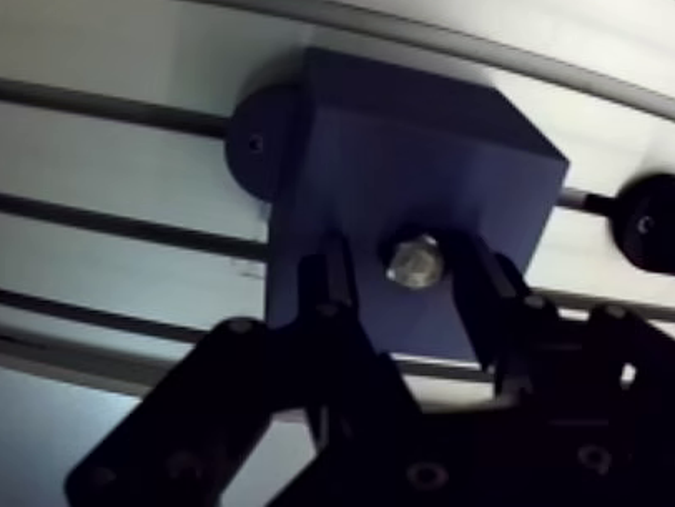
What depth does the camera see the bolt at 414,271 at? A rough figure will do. 17 cm
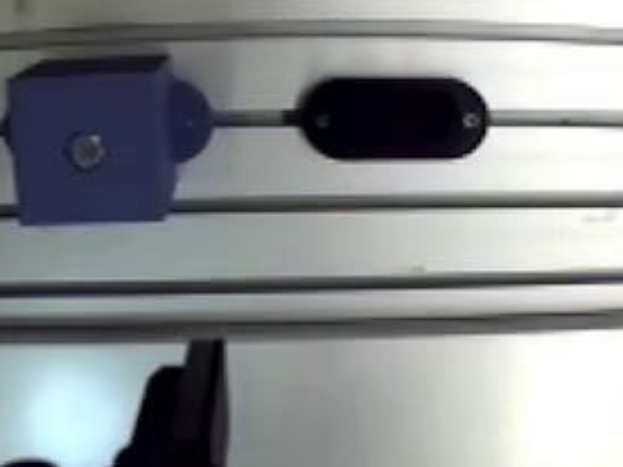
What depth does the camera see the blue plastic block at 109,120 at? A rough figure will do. 41 cm
